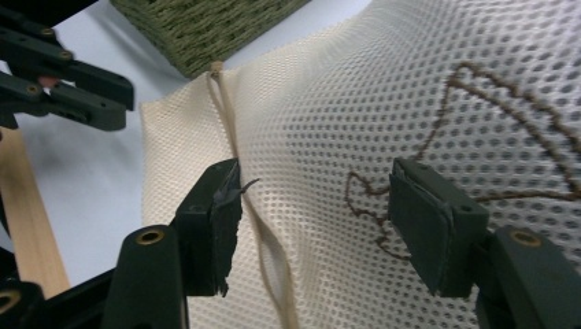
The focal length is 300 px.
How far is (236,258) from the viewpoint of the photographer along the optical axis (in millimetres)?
185

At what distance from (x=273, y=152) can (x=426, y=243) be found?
111 mm

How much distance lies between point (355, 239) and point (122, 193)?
188mm

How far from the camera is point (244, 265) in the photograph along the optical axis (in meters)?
0.18

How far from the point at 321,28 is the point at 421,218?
25.3 cm

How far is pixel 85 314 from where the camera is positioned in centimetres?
6.2

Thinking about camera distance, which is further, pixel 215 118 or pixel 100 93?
pixel 215 118

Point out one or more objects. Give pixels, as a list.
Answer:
- mesh bag (426,115)

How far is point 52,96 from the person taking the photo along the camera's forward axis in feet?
0.60

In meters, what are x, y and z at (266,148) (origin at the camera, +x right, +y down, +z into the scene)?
(-0.014, -0.009, 0.179)

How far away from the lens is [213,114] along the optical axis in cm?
23.8

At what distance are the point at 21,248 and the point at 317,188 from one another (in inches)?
9.49

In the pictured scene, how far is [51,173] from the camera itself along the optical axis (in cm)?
26.3

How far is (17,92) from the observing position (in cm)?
17.3

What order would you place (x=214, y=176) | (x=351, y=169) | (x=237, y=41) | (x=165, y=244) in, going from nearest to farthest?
(x=165, y=244), (x=214, y=176), (x=351, y=169), (x=237, y=41)

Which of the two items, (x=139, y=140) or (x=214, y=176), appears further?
(x=139, y=140)

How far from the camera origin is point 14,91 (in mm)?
173

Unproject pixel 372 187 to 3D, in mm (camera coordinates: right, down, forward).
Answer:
(35, 10, 126)
